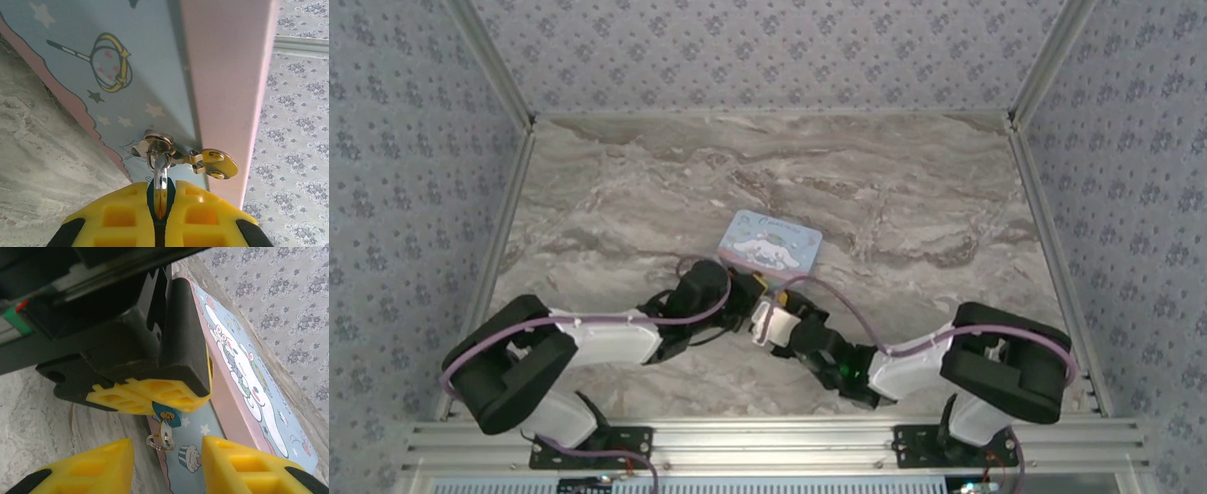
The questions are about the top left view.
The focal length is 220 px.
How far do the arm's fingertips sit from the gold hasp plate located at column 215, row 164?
0.028 m.

